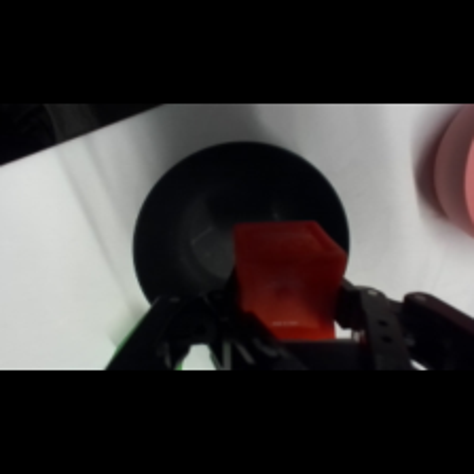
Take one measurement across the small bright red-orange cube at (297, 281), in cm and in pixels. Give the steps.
Physical size: about 5.2 cm
Edges: (238, 281), (341, 281)
Size in pixels = 341 - 238 = 103 px
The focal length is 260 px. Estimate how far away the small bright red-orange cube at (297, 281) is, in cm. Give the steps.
Distance from the camera = focal length * physical size / size in pixels = 260 * 5.2 / 103 = 13.1 cm
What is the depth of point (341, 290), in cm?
12.9
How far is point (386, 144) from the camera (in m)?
0.257
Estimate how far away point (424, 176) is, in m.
0.267
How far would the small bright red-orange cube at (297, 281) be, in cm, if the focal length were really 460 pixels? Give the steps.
Distance from the camera = focal length * physical size / size in pixels = 460 * 5.2 / 103 = 23.2 cm
